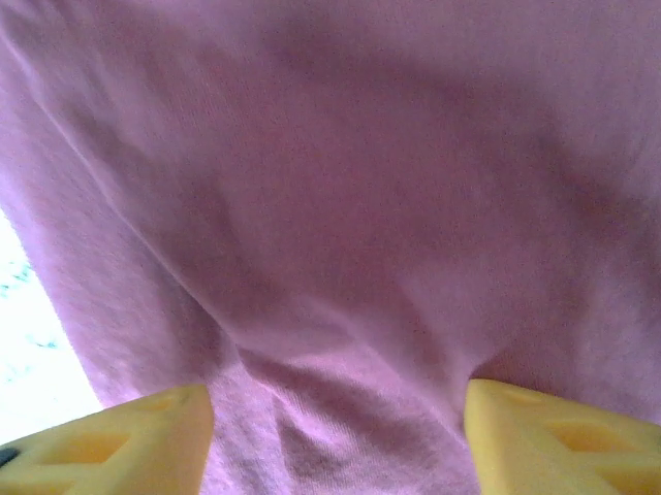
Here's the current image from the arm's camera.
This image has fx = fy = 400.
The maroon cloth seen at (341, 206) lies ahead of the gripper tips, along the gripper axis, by 0.014 m.
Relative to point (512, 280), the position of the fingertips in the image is lower.
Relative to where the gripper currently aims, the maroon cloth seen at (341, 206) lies 0.001 m right and 0.042 m up.
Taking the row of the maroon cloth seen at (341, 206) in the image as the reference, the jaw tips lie below it.
